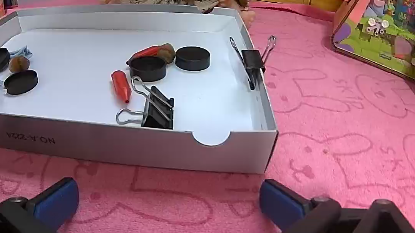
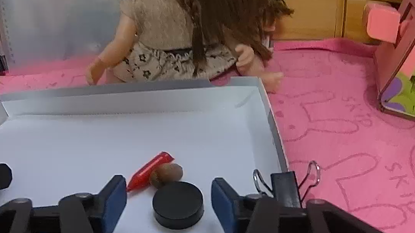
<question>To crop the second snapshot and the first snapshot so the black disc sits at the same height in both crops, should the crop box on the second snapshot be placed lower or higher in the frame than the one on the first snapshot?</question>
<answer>Lower.</answer>
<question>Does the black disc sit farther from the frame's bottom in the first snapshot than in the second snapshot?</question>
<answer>Yes.</answer>
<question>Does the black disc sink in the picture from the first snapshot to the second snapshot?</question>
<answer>Yes.</answer>
